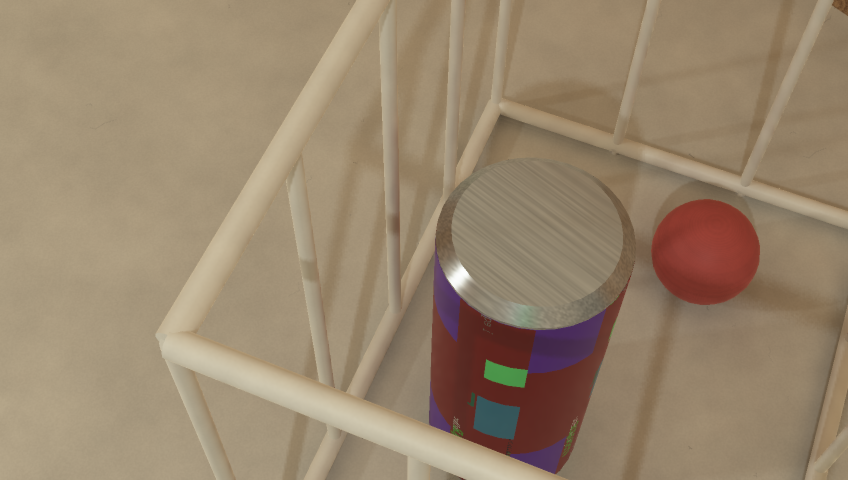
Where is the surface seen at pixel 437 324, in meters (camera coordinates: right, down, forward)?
(0.004, 0.024, 0.324)

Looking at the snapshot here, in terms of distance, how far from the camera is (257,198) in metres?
0.241

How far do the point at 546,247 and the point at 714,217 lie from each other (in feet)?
0.457

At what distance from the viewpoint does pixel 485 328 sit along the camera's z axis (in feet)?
0.965

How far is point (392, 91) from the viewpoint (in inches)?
12.34

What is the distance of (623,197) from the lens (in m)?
0.463

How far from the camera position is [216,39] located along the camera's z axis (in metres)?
0.506

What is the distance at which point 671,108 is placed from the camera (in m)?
0.488

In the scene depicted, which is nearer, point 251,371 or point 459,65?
point 251,371

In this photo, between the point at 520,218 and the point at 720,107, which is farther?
the point at 720,107

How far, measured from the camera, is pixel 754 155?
0.441 m

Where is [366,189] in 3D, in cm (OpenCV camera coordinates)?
(-2.4, -2.1, 46.4)

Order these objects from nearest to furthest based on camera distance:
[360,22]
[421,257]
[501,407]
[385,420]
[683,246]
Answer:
1. [385,420]
2. [360,22]
3. [501,407]
4. [683,246]
5. [421,257]

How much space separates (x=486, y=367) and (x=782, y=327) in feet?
0.557

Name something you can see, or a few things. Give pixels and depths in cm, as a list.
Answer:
- can [525, 305]: 28.5 cm

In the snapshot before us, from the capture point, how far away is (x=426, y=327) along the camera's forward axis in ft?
1.415

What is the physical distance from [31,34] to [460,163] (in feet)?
0.671

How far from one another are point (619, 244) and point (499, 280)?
3.3 centimetres
